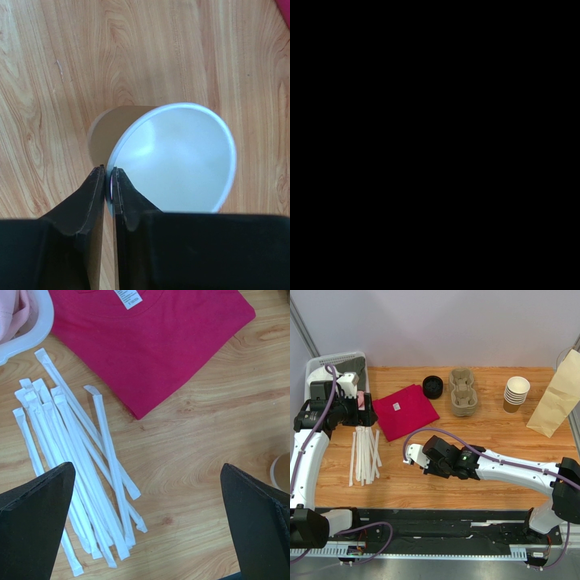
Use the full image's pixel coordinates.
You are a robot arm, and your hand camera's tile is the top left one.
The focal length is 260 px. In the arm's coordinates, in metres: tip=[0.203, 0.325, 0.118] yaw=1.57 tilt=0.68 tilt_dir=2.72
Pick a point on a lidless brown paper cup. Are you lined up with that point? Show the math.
Lidless brown paper cup: pixel (174, 157)
Going straight down, the gripper lands at: (73, 134)
Error right in the image ≈ 0.059 m
Error up in the image ≈ -0.004 m
Image right, in the arm's axes = (cos(yaw), sin(yaw)) = (cos(1.57), sin(1.57)) = (0.001, 1.000)
Image up, in the arm's axes = (-sin(yaw), cos(yaw)) = (-1.000, 0.001)
Move = error right × image right + error up × image up = 0.059 × (0.001, 1.000) + (-0.004) × (-1.000, 0.001) = (0.004, 0.059) m
New position = tip + move = (0.203, 0.325) + (0.004, 0.059) = (0.207, 0.384) m
Distance to move = √(0.004² + 0.059²) = 0.059 m
Lined up (within 0.02 m)? 0.059 ≥ 0.02, so no
